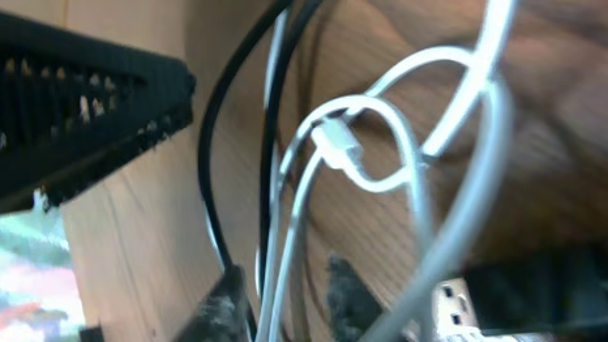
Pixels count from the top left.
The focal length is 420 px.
Who is nearer to the camera, the spot at (486, 213) or the spot at (384, 255)? Answer: the spot at (486, 213)
Compute the depth of the spot at (325, 170) in camera coordinates. Answer in inches. Answer: ~5 inches
What's the as-the-crow-flies distance from the spot at (599, 187) to the spot at (245, 209) (inches)? Answer: ~5 inches
Does the camera see the spot at (245, 209) from a shorter distance than the spot at (599, 187)? Answer: no
